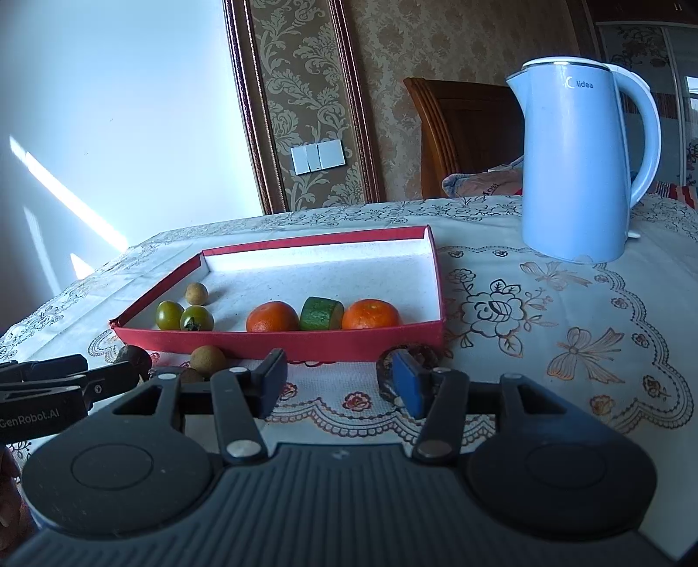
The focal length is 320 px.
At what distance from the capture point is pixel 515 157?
130.8 cm

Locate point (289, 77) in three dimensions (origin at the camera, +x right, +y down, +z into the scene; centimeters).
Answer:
(-15.6, -63.5, 89.2)

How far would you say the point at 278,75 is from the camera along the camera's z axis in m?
0.88

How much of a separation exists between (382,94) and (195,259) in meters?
1.01

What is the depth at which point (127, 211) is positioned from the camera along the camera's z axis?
88.1 centimetres

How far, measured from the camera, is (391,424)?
17.6 cm

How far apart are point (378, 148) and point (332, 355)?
107.6cm

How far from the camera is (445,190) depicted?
1.12m

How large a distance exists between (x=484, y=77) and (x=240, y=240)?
1.46 meters

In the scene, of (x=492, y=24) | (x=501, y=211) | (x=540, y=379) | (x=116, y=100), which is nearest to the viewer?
(x=540, y=379)

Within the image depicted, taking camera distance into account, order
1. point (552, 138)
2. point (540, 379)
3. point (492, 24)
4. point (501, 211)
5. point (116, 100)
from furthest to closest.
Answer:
point (492, 24), point (116, 100), point (501, 211), point (552, 138), point (540, 379)

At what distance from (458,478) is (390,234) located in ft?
1.13

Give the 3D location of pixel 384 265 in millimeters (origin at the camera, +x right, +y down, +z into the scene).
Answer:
(52, -12, 364)

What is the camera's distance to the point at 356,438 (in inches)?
6.72

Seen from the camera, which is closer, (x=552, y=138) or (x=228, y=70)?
(x=552, y=138)

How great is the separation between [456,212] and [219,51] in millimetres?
883

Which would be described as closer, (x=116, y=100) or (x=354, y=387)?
(x=354, y=387)

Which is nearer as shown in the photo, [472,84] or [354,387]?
[354,387]

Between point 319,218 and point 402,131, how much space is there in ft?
2.50

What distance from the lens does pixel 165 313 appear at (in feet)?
0.98

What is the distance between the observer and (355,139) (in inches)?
41.52

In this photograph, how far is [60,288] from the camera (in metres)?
0.83

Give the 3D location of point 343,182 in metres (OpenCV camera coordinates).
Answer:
(0.016, -0.319, 1.084)
